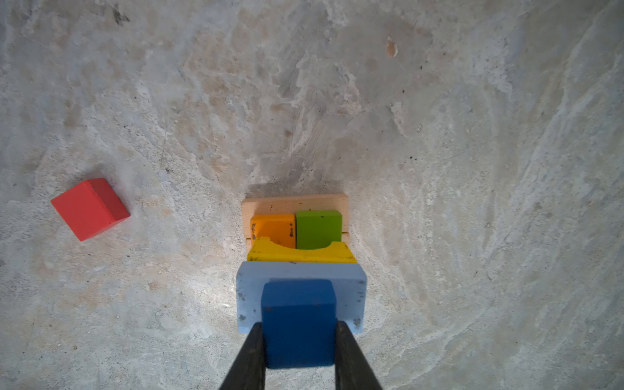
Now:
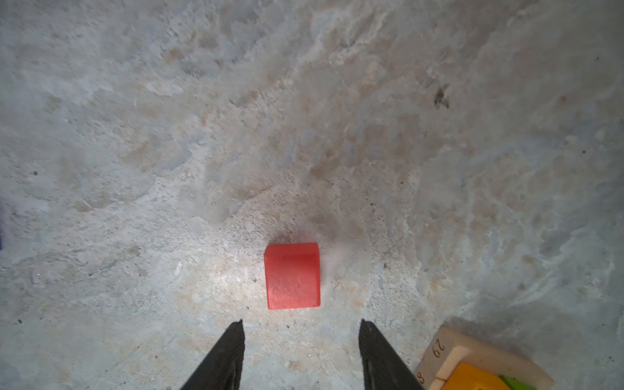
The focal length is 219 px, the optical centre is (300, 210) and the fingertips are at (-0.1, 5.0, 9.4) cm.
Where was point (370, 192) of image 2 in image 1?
[117, 117]
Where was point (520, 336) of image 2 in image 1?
[317, 176]
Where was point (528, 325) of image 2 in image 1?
[318, 163]
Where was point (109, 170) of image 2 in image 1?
out of view
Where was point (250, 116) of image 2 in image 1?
out of view
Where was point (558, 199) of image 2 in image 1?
[265, 44]
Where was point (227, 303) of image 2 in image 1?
[72, 258]
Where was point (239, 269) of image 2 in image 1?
[64, 227]
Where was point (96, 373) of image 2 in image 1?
[18, 358]
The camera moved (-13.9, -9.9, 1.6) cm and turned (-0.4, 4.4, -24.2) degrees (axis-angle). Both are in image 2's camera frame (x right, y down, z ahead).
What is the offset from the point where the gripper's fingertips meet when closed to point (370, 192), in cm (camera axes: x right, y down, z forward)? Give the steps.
Same point in image 1: (117, 117)
Lens distortion: small
With the camera's turn undone = (117, 117) rotated by (0.4, -4.4, 24.2) degrees = (146, 34)
Parallax in x = 146 - 370 = -224 px
Pixels from centre = 146 - 300 = -154 px
Depth = (focal length * move right - pixels from centre * move ahead) / parallax = (219 * (-13.9) - (-154) * 1.6) / (-224) = (-3044.1 - (-246.4)) / (-224) = -2797.7 / (-224) = 12.5 cm
Right of the camera ≈ 3.9 cm
Down from the camera ≈ -0.9 cm
Offset = (right, down, depth) - fingertips = (3.9, -0.9, 12.5) - (-0.1, 5.0, 9.4) = (4.0, -5.9, 3.1) cm
If I closed now, would that point be between the fingertips? no
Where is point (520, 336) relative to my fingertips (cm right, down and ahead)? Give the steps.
Same point in image 1: (317, 176)
Lens distortion: small
With the camera's turn undone = (317, 176) rotated by (0.4, -4.4, 24.2) degrees = (313, 181)
Parallax in x = 313 - 520 = -207 px
Pixels from centre = 313 - 300 = 13 px
Depth = (focal length * move right - pixels from centre * move ahead) / parallax = (219 * (-13.9) - 13 * 1.6) / (-207) = (-3044.1 - 20.8) / (-207) = -3064.9 / (-207) = 14.8 cm
Right of the camera ≈ 14.9 cm
Down from the camera ≈ 7.9 cm
Offset = (right, down, depth) - fingertips = (14.9, 7.9, 14.8) - (-0.1, 5.0, 9.4) = (15.0, 2.9, 5.4) cm
If I closed now, would that point be between the fingertips? no
